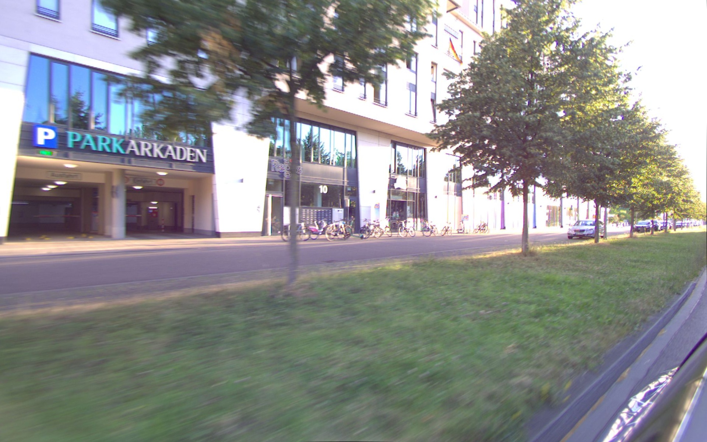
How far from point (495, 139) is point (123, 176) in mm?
16246

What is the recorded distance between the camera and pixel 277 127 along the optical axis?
5.64 meters

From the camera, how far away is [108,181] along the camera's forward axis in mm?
18377

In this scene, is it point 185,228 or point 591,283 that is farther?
point 185,228

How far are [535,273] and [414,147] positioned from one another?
74.2 ft

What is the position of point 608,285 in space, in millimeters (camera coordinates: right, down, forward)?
(4808, 1221, 6757)

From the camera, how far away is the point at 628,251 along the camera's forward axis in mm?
15188

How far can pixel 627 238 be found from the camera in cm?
2264

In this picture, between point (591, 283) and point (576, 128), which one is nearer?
point (591, 283)

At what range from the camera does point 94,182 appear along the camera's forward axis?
20119 millimetres

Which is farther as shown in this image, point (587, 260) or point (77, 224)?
point (77, 224)

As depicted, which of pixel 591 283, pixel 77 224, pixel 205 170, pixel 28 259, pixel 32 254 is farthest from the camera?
pixel 77 224

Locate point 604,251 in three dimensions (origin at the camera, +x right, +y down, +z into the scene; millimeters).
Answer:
(10364, 1366, 14835)

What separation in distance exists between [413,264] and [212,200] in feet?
46.5

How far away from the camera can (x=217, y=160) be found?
18.5 metres

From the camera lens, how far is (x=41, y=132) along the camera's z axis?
1380 centimetres

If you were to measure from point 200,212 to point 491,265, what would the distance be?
16906mm

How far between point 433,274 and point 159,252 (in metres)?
9.11

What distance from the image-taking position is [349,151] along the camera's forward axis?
2531cm

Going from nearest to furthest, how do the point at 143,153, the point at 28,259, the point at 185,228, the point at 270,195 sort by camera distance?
the point at 28,259 < the point at 143,153 < the point at 270,195 < the point at 185,228

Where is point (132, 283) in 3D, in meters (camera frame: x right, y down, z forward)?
(-4.29, 1.26, 7.25)

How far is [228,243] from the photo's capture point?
50.6ft

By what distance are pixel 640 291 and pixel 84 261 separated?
1274 centimetres
